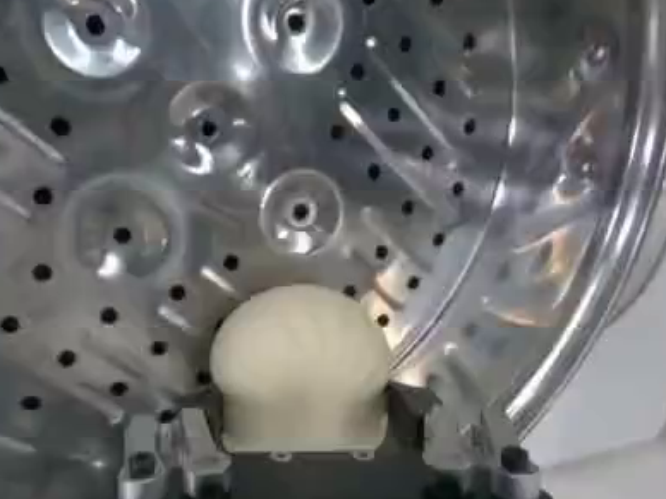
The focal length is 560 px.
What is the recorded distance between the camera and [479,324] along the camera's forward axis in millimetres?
247

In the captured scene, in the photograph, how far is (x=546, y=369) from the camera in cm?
21.7

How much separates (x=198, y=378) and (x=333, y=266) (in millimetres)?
75

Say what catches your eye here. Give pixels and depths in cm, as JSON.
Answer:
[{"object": "baozi", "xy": [299, 364], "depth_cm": 19.6}]

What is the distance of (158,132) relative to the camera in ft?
0.651

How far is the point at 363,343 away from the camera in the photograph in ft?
0.671

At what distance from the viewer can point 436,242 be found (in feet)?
0.863

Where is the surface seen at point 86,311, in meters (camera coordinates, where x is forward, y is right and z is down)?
(0.204, -0.094, 0.023)

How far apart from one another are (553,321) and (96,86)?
0.618ft

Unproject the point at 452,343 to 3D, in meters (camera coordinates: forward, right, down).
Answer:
(0.254, 0.052, 0.042)

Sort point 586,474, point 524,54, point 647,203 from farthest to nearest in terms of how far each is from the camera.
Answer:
point 586,474
point 524,54
point 647,203

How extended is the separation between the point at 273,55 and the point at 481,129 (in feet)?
0.324

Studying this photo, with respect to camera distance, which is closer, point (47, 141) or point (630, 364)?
point (47, 141)

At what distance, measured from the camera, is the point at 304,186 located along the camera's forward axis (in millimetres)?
228

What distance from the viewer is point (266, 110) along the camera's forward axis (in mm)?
213

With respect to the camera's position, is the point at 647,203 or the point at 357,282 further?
the point at 357,282

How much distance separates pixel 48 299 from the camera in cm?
19.7
